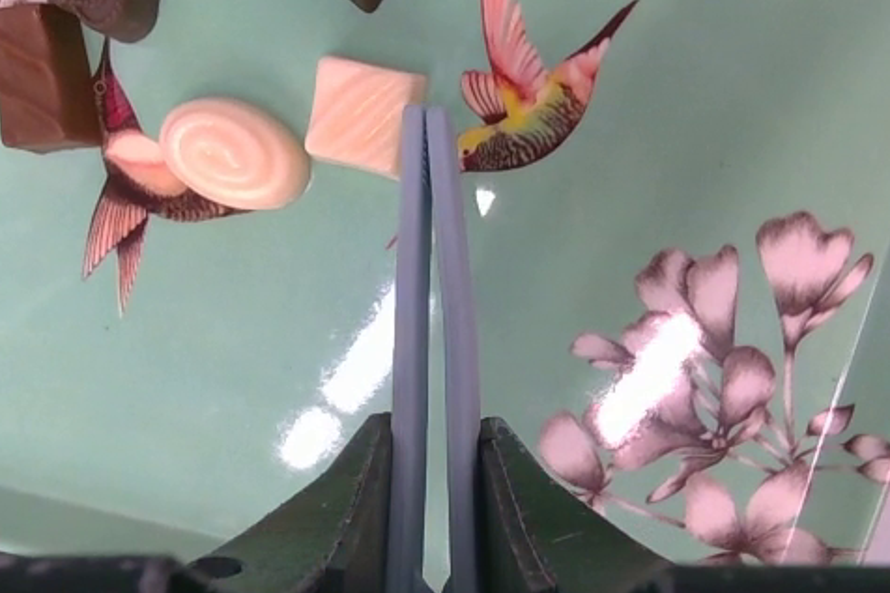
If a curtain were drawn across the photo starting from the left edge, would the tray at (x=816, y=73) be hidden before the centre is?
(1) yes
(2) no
(2) no
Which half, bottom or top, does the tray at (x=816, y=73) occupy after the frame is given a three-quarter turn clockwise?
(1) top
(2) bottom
(1) top
